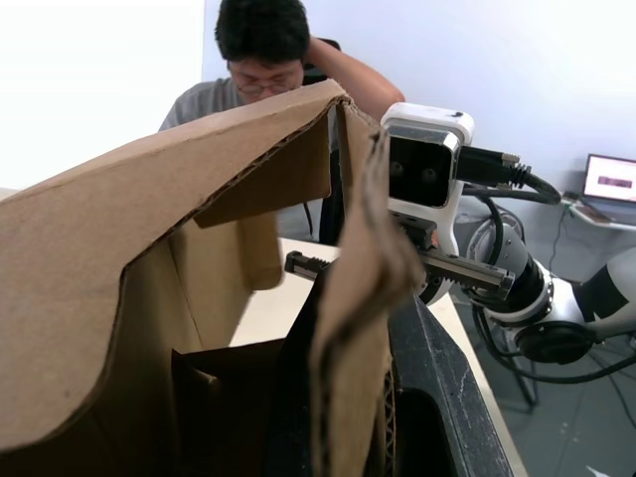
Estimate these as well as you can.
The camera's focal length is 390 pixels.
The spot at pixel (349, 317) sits 6.8 cm from the camera.
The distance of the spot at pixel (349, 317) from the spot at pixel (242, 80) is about 90.3 cm.
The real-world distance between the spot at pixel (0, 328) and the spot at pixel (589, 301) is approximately 41.6 cm.
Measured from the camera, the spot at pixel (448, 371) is 6.9 cm away.
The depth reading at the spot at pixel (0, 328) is 6.5 cm.
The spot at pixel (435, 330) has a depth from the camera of 7.7 cm.
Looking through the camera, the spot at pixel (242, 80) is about 87.6 cm away.
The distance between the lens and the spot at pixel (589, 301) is 35.0 cm.
